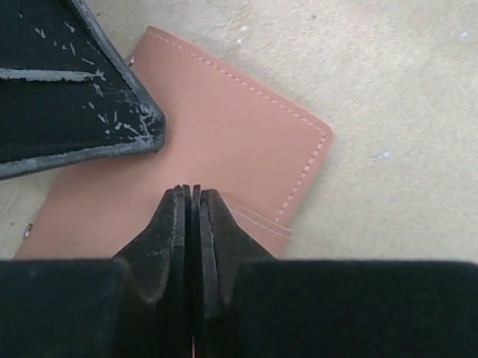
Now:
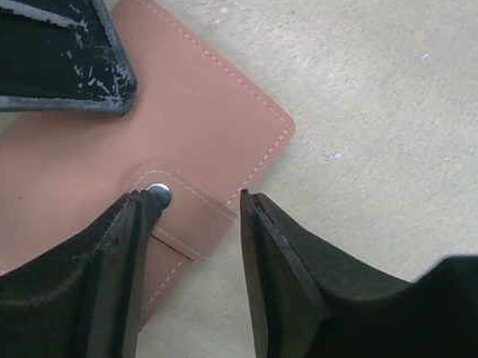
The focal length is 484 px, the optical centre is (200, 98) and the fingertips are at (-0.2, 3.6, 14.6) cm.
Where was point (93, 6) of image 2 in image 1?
[106, 55]
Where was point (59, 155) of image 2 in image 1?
[105, 198]
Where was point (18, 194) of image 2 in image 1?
[73, 240]
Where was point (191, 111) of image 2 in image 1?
[224, 136]
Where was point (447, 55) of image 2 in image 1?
out of view
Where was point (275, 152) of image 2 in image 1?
[316, 162]
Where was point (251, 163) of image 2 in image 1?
[293, 177]
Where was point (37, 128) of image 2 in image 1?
[79, 177]
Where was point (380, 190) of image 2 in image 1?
[439, 183]
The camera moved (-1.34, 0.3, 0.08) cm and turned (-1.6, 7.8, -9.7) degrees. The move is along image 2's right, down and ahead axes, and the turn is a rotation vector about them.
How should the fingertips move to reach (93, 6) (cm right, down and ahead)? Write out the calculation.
Match in image 1: (106, 55)
Lens distortion: small
With the camera's turn undone = (106, 55) rotated by (1.6, -7.8, 9.7) degrees = (45, 18)
Shift in x = 45 − 93 = -48 px
Pixels from centre = 45 − 200 = -155 px
Depth = (focal length × move right − pixels from centre × move ahead) / shift = (484 × (-1.34) − (-155) × 0.08) / (-48) = (-648.56 − (-12.4)) / (-48) = -636.16 / (-48) = 13.3 cm
Right of the camera = (x − centre x) × depth / focal length = (93 − 200) × 13.3 / 484 = -2.9 cm
Down from the camera = (y − centre y) × depth / focal length = (6 − 98) × 13.3 / 484 = -2.5 cm
Offset = (right, down, depth) − fingertips = (-2.9, -2.5, 13.3) − (-0.2, 3.6, 14.6) = (-2.7, -6.1, -1.3) cm
Would closing now pinch that exact spot? no
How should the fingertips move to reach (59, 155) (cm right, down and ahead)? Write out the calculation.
Match in image 1: (105, 198)
Lens distortion: small
With the camera's turn undone = (105, 198) rotated by (1.6, -7.8, 9.7) degrees = (20, 164)
Shift in x = 20 − 59 = -39 px
Pixels from centre = 20 − 200 = -180 px
Depth = (focal length × move right − pixels from centre × move ahead) / shift = (484 × (-1.34) − (-180) × 0.08) / (-39) = (-648.56 − (-14.4)) / (-39) = -634.16 / (-39) = 16.3 cm
Right of the camera = (x − centre x) × depth / focal length = (59 − 200) × 16.3 / 484 = -4.7 cm
Down from the camera = (y − centre y) × depth / focal length = (155 − 98) × 16.3 / 484 = 1.9 cm
Offset = (right, down, depth) − fingertips = (-4.7, 1.9, 16.3) − (-0.2, 3.6, 14.6) = (-4.5, -1.7, 1.7) cm
Would closing now pinch that exact spot? no
